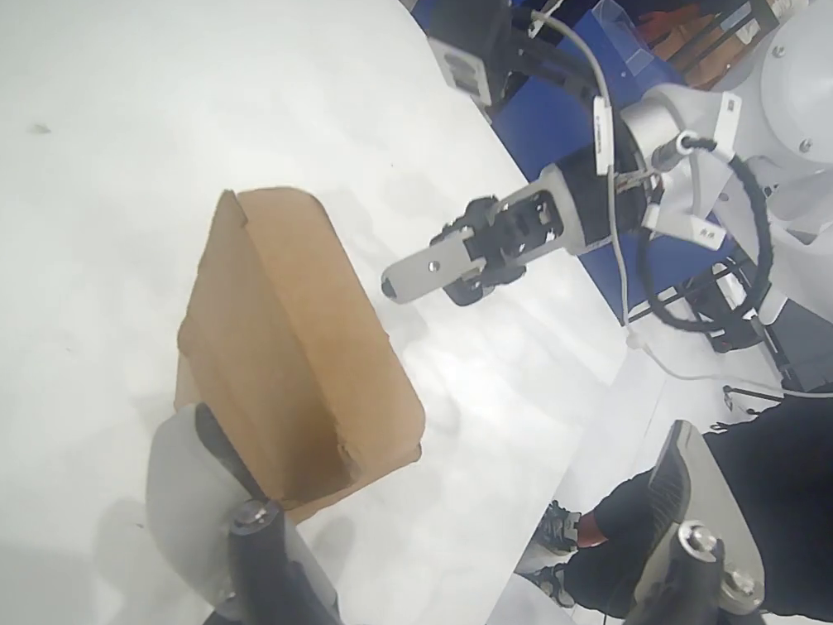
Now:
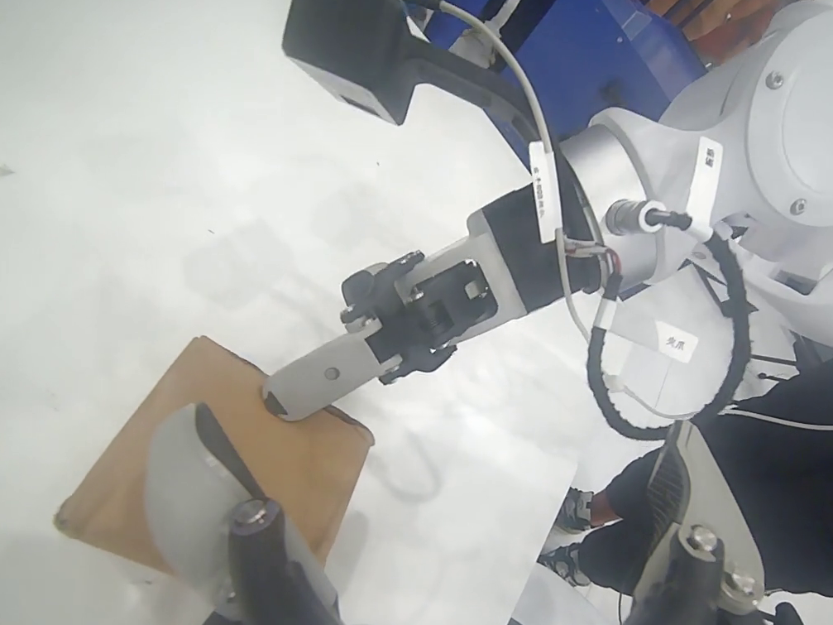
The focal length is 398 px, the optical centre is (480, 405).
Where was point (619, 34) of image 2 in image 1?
[623, 69]
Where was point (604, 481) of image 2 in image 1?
[591, 503]
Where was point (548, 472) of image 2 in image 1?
[541, 469]
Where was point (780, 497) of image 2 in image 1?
[766, 519]
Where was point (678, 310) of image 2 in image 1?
[670, 342]
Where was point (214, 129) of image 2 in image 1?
[242, 118]
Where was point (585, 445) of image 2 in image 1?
[577, 448]
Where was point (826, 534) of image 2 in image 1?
[811, 556]
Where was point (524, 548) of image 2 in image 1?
[515, 540]
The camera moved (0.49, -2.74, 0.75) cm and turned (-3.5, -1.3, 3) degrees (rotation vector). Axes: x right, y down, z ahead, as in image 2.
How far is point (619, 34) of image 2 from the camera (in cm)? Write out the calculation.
Same point in image 1: (623, 69)
Lens distortion: too large to triangulate
Estimated depth ≈ 49.4 cm
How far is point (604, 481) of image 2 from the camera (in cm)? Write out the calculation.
Same point in image 1: (591, 503)
Lens distortion: small
Without the rotation = (591, 503) rotated by (3.5, 1.3, -3) degrees = (604, 472)
Disparity in y = 472 − 481 = -9 px, too small to triangulate
Estimated depth ≈ 151.8 cm
